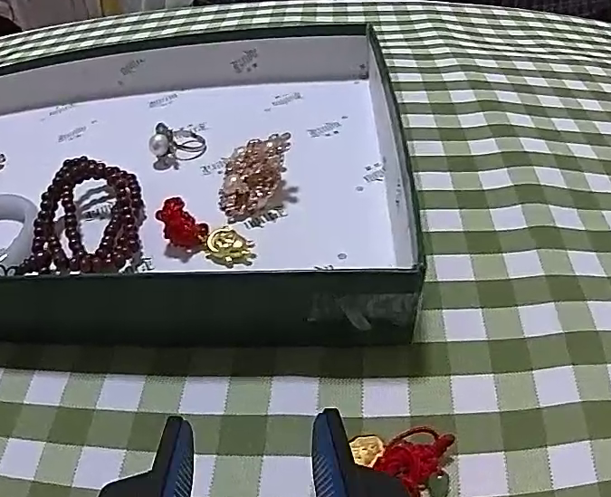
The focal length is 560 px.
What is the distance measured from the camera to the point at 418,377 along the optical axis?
17.3cm

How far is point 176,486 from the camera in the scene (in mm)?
91

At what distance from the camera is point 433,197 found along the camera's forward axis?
0.244 metres

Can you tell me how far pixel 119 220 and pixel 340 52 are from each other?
17.6 centimetres

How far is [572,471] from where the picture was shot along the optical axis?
0.467 feet

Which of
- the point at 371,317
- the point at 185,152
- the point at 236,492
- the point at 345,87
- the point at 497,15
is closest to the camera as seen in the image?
the point at 236,492

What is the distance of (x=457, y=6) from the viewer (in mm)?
502

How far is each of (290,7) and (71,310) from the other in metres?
0.431

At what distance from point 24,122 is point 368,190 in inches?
9.28

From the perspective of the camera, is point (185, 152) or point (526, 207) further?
point (185, 152)

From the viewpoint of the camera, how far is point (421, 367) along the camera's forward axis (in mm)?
175

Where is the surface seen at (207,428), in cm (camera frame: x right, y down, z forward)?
(-3.0, 5.5, 16.2)

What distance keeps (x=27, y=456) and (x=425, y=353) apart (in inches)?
5.36

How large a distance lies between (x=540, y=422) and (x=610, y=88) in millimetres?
277

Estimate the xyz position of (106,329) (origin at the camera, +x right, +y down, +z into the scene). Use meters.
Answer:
(-0.068, 0.027, 0.180)

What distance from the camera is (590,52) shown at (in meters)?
0.399

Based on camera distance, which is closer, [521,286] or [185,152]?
[521,286]

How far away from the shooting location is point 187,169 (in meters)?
0.266

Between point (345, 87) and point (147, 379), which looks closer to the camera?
point (147, 379)

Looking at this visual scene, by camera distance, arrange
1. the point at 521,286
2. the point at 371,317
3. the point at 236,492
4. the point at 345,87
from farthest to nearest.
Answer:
the point at 345,87 → the point at 521,286 → the point at 371,317 → the point at 236,492

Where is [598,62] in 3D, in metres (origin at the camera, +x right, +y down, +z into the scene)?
(0.226, -0.145, 0.366)

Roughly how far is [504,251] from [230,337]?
0.114 meters

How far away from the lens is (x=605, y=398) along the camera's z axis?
0.524ft
